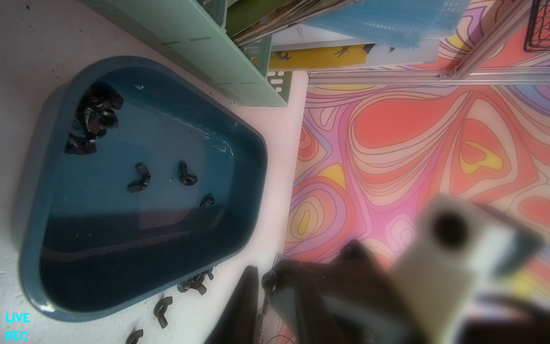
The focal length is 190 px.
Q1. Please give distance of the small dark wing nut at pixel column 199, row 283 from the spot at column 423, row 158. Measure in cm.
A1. 69

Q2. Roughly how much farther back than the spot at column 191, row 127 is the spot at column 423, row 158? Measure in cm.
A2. 36

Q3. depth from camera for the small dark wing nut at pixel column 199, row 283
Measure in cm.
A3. 29

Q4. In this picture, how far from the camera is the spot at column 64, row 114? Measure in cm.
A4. 9

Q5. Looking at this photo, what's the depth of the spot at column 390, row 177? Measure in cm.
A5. 63

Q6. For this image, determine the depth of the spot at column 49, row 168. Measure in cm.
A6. 9

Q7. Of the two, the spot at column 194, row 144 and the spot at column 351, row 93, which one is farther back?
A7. spot at column 351, row 93

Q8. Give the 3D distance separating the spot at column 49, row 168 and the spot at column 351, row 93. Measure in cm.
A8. 76

